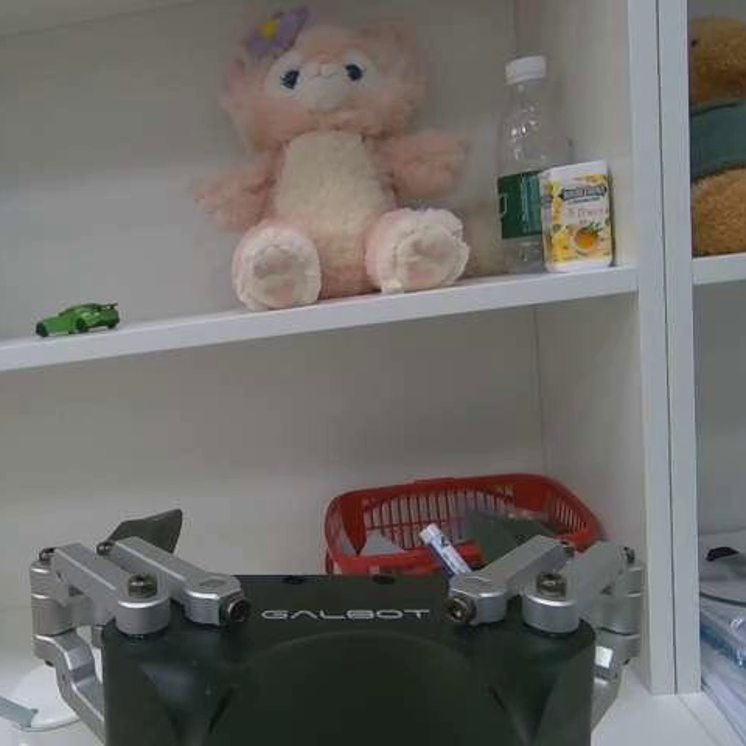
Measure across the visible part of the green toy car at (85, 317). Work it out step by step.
True size ≈ 7.7 cm
Edges: (36, 324), (118, 314)
Size in pixels = √((118 − 36)² + (324 − 314)²) = 83 px
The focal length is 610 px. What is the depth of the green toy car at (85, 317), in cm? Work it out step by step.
Depth = focal length × true size / size in pixels = 610 × 7.7 / 83 = 56.6 cm
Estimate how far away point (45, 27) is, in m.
0.651
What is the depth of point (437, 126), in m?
0.644
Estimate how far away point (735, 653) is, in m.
0.486
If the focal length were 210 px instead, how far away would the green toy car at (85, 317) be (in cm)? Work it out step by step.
Depth = focal length × true size / size in pixels = 210 × 7.7 / 83 = 19.5 cm
